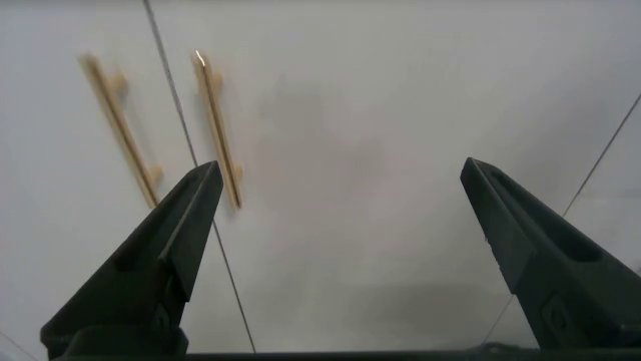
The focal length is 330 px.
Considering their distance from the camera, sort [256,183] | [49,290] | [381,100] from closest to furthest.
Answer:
[381,100] < [256,183] < [49,290]

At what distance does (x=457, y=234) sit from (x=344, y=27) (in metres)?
0.267

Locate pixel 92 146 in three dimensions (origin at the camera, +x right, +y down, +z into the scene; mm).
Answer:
(-203, -35, 287)

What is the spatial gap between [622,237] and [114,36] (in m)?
0.579

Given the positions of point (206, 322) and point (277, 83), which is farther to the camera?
point (206, 322)

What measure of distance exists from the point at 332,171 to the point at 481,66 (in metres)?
0.153

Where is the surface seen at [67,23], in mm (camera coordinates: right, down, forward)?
(-175, -113, 221)

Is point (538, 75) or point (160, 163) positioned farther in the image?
point (160, 163)

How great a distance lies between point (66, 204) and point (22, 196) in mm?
40

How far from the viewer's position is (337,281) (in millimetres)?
437

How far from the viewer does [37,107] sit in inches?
10.26

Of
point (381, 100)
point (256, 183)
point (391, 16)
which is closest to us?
point (391, 16)

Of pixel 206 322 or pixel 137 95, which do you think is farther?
pixel 206 322

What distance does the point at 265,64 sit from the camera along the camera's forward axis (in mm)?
245

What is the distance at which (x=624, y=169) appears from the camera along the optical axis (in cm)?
32.4

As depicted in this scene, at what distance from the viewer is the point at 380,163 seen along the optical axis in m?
0.310

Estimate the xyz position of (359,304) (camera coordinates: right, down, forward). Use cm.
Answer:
(5.9, 17.4, 47.7)

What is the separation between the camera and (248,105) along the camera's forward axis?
26.7cm

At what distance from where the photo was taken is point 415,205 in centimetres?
34.6

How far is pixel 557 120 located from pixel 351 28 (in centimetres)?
20.4

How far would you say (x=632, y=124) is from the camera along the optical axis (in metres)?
0.288

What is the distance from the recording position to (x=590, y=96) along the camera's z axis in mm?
269

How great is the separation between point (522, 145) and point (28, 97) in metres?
0.425
